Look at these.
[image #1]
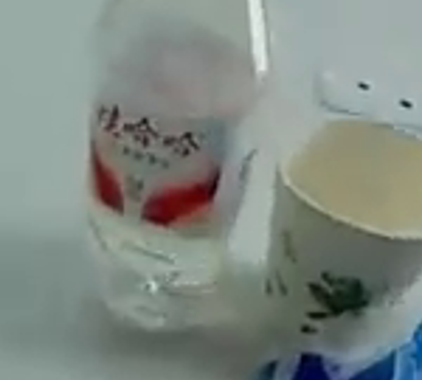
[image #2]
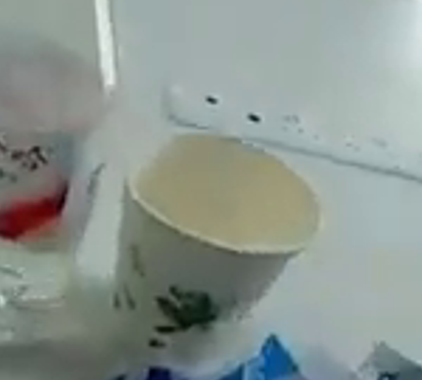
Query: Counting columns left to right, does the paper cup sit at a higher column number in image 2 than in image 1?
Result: no
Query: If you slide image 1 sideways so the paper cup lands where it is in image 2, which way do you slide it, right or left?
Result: left
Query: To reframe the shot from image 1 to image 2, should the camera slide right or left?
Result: right
